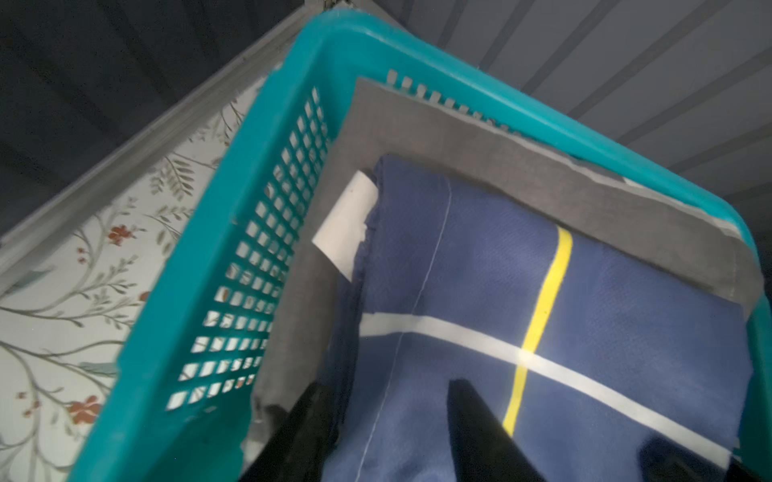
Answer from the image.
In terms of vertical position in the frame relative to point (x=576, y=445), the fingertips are further up.
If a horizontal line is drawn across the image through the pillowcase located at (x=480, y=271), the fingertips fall below it.
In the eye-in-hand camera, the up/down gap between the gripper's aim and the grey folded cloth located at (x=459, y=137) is 6.7 centimetres up.
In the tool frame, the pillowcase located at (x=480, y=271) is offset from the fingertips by 4.4 centimetres right, 2.0 centimetres up and 4.3 centimetres forward.
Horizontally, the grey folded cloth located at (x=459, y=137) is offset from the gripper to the right.
